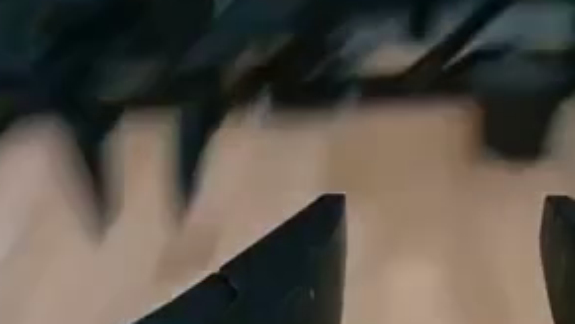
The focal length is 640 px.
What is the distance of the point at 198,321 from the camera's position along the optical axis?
6.6cm

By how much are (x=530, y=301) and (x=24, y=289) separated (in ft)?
1.340

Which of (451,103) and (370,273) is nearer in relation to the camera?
(370,273)

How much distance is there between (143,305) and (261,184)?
183 millimetres

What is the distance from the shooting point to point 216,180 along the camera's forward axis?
0.682m

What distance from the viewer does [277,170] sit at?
0.689 metres

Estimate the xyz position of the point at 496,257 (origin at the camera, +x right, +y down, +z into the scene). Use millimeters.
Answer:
(178, 81, 529)

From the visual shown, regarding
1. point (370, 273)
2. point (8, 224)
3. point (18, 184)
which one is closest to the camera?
point (370, 273)

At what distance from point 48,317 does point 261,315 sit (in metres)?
0.512

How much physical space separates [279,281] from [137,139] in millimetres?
718

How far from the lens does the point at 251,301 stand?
0.230 feet

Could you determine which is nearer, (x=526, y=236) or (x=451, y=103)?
(x=526, y=236)

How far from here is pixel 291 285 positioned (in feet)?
0.240

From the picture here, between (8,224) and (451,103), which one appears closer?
(8,224)

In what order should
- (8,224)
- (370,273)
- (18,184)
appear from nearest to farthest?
(370,273) → (8,224) → (18,184)

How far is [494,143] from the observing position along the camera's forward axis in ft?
2.116

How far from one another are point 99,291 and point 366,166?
0.918 ft

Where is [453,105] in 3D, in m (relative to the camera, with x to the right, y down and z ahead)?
(0.208, -0.070, 0.777)

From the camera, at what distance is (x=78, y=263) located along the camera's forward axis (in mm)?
591

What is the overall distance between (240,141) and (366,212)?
0.208 m

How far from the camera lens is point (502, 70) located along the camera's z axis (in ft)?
2.082

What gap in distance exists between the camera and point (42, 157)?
2.522 feet

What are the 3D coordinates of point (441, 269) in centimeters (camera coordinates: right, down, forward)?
(12.9, 8.9, 52.6)
